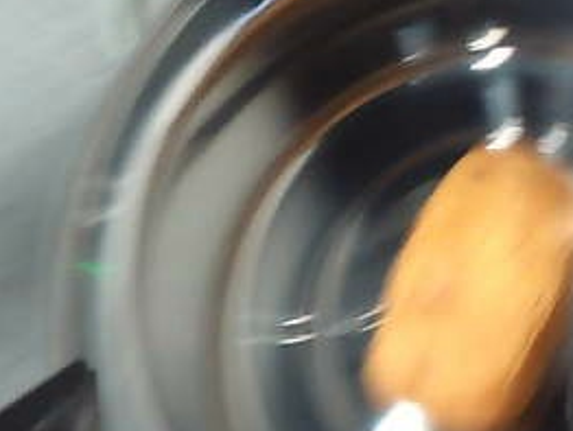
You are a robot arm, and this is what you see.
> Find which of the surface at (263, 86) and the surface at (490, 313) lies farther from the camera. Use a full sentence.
Comparing how far the surface at (263, 86) and the surface at (490, 313) are from the camera, the farther is the surface at (263, 86).
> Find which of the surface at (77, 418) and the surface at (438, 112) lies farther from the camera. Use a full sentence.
Comparing how far the surface at (77, 418) and the surface at (438, 112) are from the camera, the farther is the surface at (438, 112).
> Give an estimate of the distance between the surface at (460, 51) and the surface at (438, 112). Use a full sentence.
The distance of the surface at (460, 51) from the surface at (438, 112) is about 2.7 centimetres.
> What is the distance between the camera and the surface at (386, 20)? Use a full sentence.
The surface at (386, 20) is at a depth of 34.4 centimetres.
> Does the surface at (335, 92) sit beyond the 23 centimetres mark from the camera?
Yep.
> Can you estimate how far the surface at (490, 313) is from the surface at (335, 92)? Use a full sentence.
A straight line from the surface at (335, 92) to the surface at (490, 313) would be 11.8 centimetres long.
